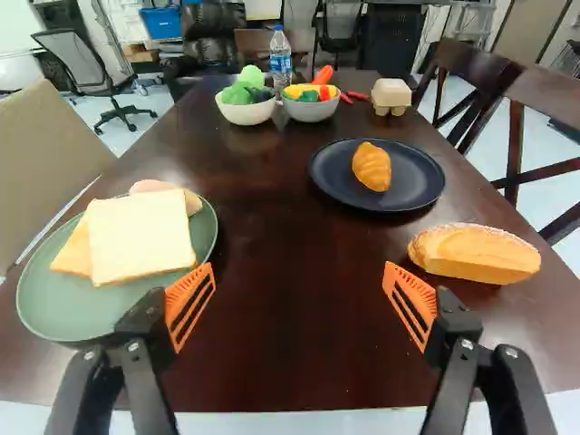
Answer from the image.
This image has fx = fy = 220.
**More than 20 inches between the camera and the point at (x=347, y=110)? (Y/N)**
Y

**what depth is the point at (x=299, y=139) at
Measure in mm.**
551 millimeters

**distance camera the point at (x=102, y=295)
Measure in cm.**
25.9 centimeters

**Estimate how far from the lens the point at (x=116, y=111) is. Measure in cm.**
242.0 centimeters

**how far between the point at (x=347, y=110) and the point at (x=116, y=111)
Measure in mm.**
2988 millimeters

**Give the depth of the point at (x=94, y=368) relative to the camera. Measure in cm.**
9.6 centimeters

